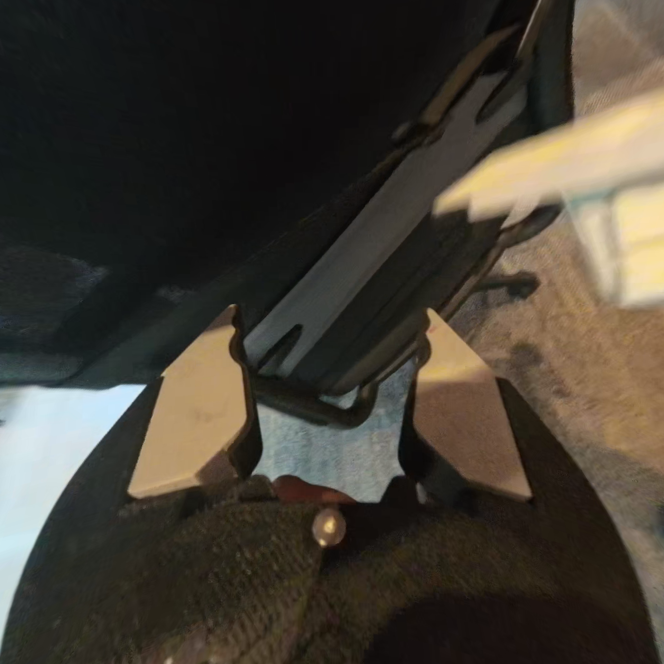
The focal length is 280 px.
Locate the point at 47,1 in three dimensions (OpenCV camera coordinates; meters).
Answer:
(-0.083, -0.096, 0.081)

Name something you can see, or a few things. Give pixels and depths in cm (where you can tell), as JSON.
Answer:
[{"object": "grey slotted metal rail", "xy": [352, 258], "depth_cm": 28.6}, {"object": "black wire bracket", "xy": [309, 406]}]

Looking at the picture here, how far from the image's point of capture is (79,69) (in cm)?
9.4

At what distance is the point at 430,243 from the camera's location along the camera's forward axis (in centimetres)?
34.1

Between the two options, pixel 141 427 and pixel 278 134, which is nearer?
pixel 141 427

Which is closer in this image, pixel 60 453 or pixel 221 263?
pixel 221 263

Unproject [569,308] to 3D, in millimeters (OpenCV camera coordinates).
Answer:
(570, -56, 667)

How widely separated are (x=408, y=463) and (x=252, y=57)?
0.601ft

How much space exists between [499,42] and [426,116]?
0.07 metres

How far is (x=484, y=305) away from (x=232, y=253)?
747 mm

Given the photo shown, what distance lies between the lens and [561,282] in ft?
2.28

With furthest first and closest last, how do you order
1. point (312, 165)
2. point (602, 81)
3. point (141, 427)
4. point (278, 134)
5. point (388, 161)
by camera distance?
point (602, 81) → point (388, 161) → point (312, 165) → point (278, 134) → point (141, 427)

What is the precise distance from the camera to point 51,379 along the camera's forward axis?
0.14 m

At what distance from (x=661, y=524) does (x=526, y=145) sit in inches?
30.70

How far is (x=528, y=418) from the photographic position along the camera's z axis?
0.07 metres

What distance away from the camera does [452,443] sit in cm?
6.8

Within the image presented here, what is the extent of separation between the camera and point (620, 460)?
54.7cm

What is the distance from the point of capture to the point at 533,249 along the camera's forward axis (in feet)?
2.46
